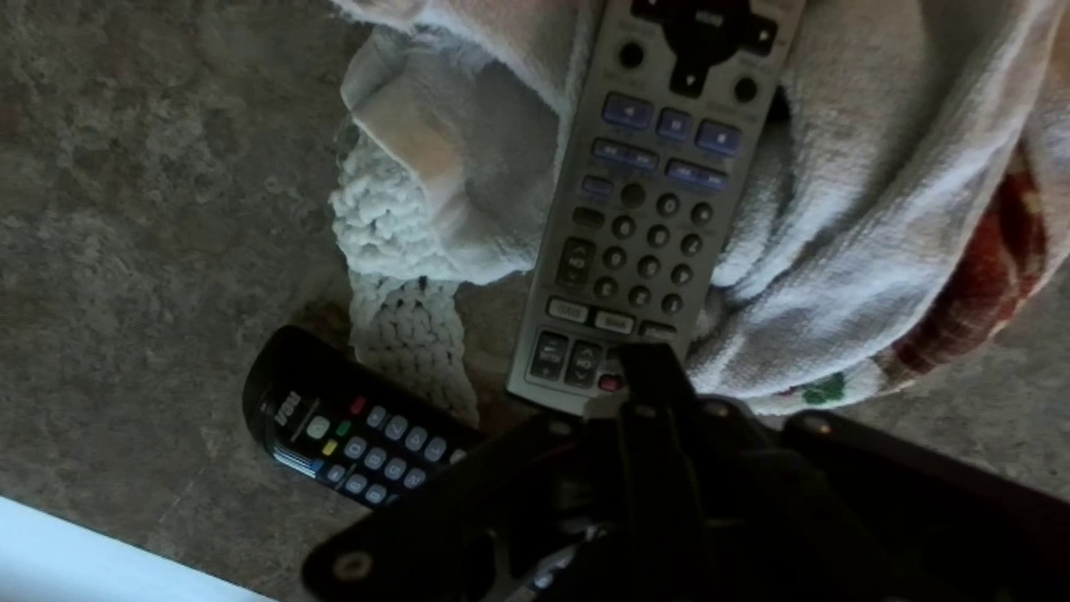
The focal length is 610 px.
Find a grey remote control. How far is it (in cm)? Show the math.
Location: (639, 242)
Edge pixels: (561, 173), (732, 220)
Size in pixels = √((732 - 561)² + (220 - 173)²) = 177 px
True size ≈ 4.9 cm
Distance from the camera = focal length · true size / size in pixels = 610 · 4.9 / 177 = 16.9 cm
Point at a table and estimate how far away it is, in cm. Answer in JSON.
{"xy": [166, 210], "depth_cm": 22.6}
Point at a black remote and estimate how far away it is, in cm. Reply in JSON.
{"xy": [360, 435], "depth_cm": 22.2}
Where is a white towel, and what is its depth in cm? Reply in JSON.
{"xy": [870, 166], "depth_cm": 16.6}
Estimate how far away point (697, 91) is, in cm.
16.0
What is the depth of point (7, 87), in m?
0.210
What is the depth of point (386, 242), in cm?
19.4
